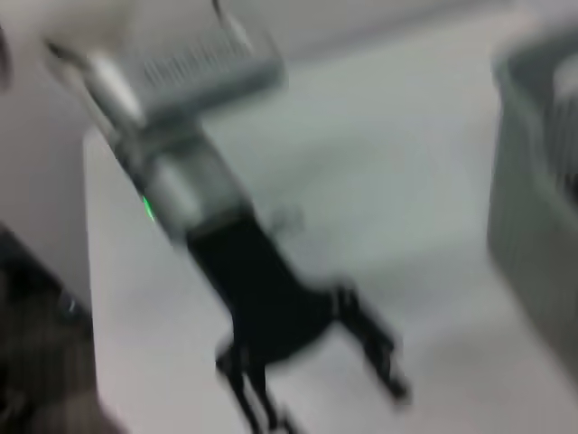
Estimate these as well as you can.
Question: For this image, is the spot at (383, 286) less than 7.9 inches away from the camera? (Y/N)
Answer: N

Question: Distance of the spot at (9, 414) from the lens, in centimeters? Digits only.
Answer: 124.5

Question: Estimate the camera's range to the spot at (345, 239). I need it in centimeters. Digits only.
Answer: 51.6

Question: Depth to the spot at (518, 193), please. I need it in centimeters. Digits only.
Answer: 35.8

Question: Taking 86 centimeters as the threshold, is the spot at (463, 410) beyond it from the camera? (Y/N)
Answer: N

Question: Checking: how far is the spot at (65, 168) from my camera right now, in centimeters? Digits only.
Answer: 77.6

